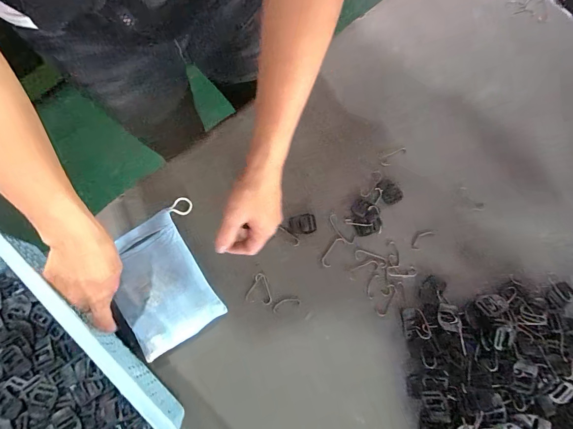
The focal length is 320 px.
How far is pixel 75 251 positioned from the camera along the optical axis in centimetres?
33.9

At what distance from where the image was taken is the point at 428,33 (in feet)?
1.739

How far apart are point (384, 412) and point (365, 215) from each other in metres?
0.256

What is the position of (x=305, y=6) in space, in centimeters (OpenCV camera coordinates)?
(1.6, -17.6, 27.4)

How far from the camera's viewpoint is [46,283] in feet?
1.110

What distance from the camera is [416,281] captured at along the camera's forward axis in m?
0.451

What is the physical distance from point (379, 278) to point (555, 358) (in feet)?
0.797

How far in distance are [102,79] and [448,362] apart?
0.568 metres

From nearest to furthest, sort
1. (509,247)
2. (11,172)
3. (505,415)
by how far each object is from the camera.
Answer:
(11,172), (505,415), (509,247)

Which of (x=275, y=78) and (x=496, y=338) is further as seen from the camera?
(x=496, y=338)

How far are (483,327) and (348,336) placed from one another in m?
0.176

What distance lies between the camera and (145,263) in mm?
425

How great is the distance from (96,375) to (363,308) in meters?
0.357

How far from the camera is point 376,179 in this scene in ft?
1.573

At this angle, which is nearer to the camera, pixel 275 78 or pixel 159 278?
pixel 275 78

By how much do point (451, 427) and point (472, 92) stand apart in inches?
18.90

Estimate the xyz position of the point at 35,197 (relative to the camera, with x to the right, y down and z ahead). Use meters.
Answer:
(-0.239, -0.016, 0.308)

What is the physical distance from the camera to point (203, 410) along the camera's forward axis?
1.364 feet

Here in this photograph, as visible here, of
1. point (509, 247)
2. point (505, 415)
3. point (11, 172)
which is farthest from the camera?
point (509, 247)

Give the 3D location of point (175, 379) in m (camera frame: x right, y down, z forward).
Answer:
(-0.146, 0.217, 0.425)

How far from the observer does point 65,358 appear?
0.420 m

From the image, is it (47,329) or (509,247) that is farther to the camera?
(509,247)

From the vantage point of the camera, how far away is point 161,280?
16.59 inches
